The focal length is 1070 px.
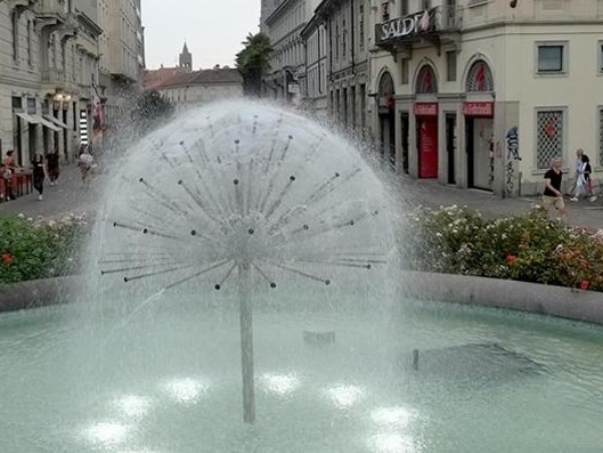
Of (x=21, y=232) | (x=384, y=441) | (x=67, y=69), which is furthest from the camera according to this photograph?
(x=67, y=69)

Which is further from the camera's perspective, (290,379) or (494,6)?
(494,6)

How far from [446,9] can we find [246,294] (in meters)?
29.4

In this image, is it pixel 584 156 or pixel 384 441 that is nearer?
pixel 384 441

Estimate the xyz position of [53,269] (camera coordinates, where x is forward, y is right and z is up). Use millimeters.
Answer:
(13870, -3252, -568)

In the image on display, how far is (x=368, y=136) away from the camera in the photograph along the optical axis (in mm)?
49007

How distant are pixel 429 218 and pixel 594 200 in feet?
54.5

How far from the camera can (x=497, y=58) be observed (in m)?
32.8

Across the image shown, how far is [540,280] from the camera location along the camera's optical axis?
13349 millimetres

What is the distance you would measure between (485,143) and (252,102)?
24.0m

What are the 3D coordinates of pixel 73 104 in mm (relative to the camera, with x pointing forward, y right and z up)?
(67252, -14448, 7743)

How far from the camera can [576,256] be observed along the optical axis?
12.8 meters

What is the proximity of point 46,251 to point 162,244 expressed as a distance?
9.17 ft

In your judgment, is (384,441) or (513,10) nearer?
(384,441)

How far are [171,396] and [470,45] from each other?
27484 mm

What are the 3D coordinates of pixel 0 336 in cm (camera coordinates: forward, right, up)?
(1242, -354, -129)

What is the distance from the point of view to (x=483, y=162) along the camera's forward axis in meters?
35.3

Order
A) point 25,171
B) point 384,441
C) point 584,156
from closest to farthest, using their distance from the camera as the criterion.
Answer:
point 384,441 → point 584,156 → point 25,171

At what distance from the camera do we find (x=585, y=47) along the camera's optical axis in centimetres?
3267

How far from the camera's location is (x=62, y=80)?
5777cm

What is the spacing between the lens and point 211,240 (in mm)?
8907

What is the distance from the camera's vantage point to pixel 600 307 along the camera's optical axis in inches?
476

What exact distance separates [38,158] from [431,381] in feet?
87.7
